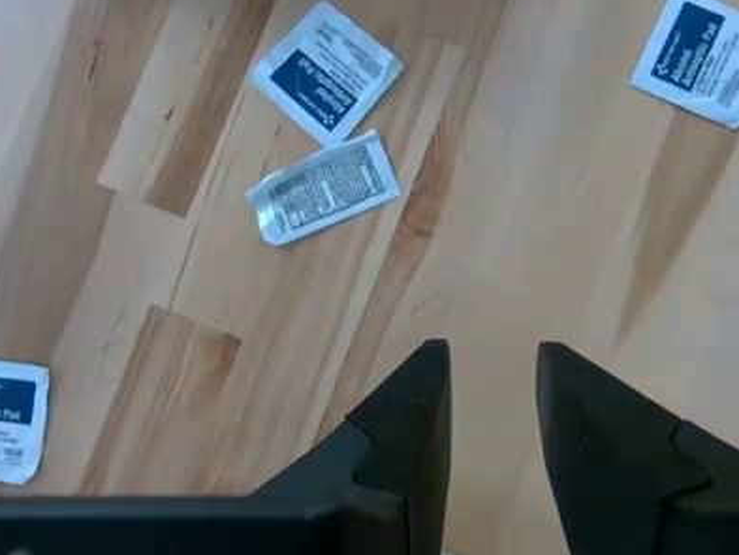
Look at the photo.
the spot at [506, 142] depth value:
10.1 inches
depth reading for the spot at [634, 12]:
9.9 inches
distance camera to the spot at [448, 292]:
10.2 inches
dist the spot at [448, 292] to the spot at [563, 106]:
3.7 inches
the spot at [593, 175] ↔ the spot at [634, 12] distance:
3.0 inches
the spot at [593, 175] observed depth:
9.9 inches
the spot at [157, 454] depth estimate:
10.8 inches
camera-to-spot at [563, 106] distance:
10.0 inches
